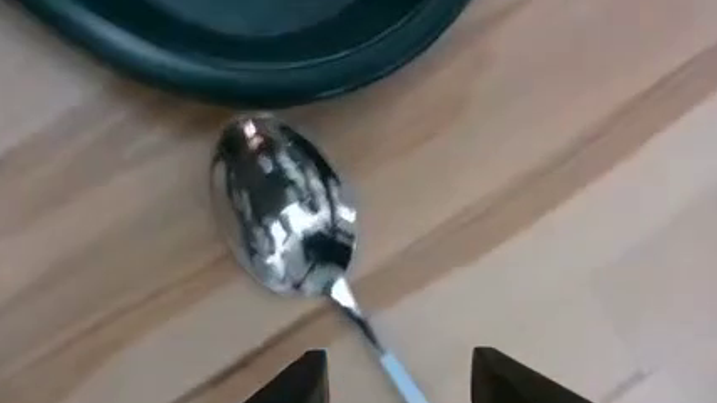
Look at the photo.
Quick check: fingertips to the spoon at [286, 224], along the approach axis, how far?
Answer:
About 4.8 centimeters
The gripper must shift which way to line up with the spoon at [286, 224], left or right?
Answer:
Left
